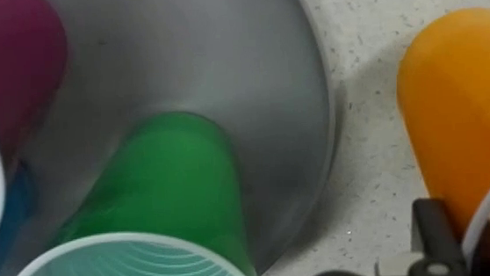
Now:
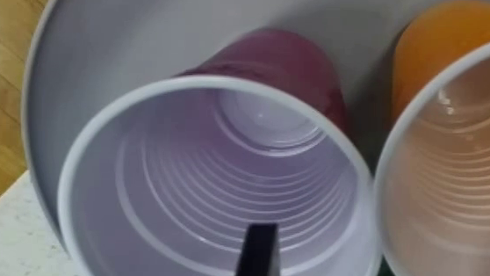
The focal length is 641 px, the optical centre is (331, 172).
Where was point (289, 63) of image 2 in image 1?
out of view
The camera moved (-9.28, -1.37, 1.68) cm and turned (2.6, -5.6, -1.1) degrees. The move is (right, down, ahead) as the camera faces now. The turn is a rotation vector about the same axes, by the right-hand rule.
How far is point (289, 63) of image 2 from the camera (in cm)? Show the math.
Match in image 1: out of view, so can't triangulate
Estimated depth: about 21.2 cm
